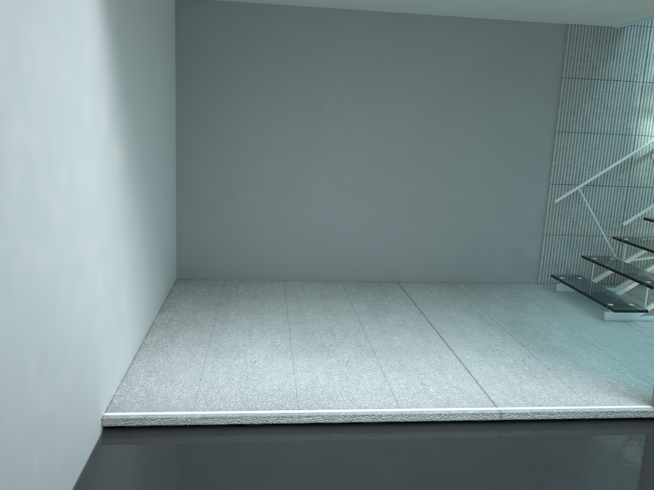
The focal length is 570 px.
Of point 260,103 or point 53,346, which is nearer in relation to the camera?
point 53,346

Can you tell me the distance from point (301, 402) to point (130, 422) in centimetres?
71

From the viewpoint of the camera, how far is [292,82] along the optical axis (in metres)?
4.07

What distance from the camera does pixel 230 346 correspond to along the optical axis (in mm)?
3068

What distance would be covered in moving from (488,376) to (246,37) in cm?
274

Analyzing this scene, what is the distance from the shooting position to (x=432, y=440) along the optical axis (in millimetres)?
2351

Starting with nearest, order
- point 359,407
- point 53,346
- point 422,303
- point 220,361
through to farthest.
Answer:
point 53,346, point 359,407, point 220,361, point 422,303

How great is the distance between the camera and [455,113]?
424 centimetres

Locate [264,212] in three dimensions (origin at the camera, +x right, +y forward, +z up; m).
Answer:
(-0.47, 4.23, 0.10)

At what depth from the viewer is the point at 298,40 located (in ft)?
13.2

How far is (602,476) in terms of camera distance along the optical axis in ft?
7.09

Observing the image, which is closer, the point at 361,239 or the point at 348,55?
the point at 348,55

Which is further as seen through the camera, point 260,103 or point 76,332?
point 260,103

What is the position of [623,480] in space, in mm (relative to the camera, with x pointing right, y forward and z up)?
(1119, 2139, -966)

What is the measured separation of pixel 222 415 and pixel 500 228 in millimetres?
2867

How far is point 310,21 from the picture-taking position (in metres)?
4.00

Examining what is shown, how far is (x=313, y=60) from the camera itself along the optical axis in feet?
13.3

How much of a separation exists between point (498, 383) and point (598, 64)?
2.76 m

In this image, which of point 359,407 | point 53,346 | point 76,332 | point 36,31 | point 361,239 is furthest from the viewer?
point 361,239

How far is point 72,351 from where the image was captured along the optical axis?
6.30ft

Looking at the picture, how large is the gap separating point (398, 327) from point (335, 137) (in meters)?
1.51

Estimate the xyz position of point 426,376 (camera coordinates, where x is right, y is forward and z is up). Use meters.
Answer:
(0.49, 2.81, -0.75)

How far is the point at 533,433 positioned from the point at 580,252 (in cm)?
250
